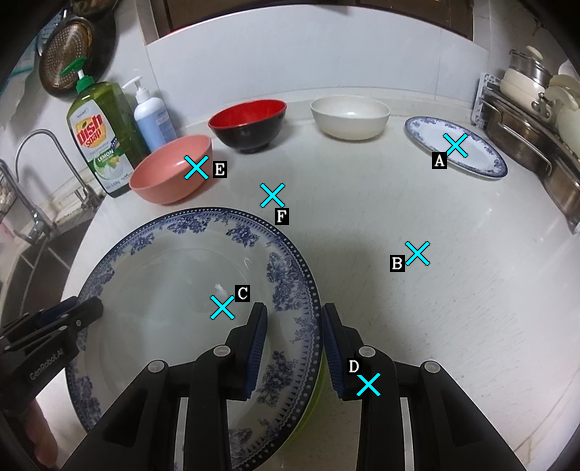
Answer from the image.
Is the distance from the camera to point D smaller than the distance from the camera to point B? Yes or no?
yes
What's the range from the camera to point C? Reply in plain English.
Roughly 14.6 cm from the viewpoint.
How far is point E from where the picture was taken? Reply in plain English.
The depth is 23.4 cm.
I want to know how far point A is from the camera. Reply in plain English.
30.3 cm from the camera.
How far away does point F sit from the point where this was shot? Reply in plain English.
I'd say 25.1 cm.
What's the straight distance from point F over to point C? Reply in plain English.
Best guess: 14.9 cm.
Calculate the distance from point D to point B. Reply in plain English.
That's roughly 15.6 cm.
